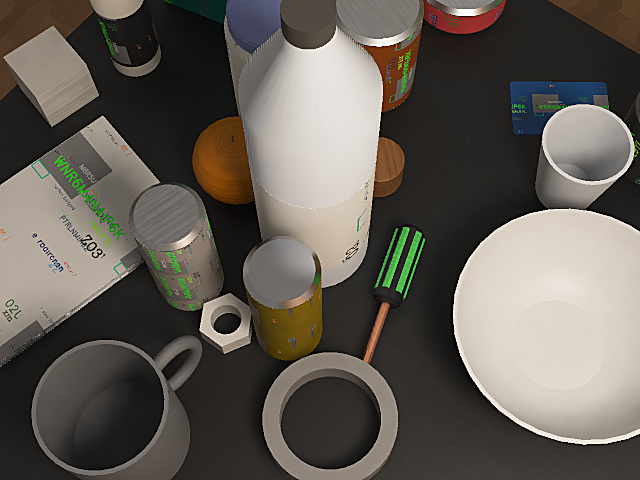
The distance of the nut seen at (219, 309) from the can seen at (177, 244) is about 12.0cm.
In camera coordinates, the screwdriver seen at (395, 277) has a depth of 74.3cm.
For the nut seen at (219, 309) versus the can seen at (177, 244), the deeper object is the nut.
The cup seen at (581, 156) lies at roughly 79.0cm from the camera.
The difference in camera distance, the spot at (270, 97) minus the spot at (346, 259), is -19.0cm.
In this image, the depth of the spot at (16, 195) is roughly 79.0cm.
